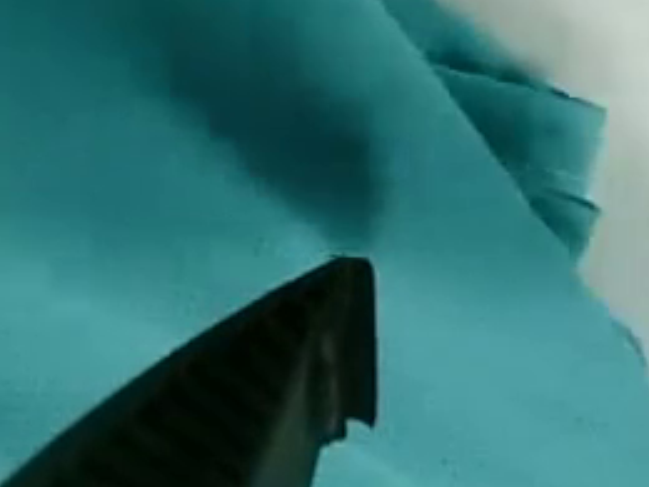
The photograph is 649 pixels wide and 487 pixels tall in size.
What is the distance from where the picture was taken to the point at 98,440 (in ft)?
0.337

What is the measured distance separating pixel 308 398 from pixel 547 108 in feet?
0.202

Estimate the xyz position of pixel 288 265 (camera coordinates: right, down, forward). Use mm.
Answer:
(-5, 3, 162)

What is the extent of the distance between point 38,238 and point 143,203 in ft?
0.049

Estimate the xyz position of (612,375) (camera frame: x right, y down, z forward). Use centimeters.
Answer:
(4.5, 2.1, 17.4)

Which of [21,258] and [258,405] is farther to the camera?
[21,258]

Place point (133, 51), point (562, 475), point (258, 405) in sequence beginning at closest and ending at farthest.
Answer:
point (258, 405) < point (133, 51) < point (562, 475)

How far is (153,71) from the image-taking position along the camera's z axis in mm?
150

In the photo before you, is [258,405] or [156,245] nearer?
[258,405]

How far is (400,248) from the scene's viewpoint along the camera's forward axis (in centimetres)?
16.2

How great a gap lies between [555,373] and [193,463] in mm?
87

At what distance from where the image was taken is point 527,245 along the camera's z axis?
16.2 centimetres

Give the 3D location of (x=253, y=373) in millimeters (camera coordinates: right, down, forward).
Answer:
(-7, 13, 113)

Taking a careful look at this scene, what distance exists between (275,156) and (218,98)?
11 mm

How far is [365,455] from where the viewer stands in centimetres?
17.9

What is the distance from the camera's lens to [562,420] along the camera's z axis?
178mm

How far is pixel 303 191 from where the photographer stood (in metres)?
0.158

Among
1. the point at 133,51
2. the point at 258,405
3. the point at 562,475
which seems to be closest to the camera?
the point at 258,405

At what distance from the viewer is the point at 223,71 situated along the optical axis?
5.89 inches

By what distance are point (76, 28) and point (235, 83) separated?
0.070ft

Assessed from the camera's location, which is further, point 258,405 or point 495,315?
point 495,315

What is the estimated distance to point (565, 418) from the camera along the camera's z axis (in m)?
0.178

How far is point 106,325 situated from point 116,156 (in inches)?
0.96
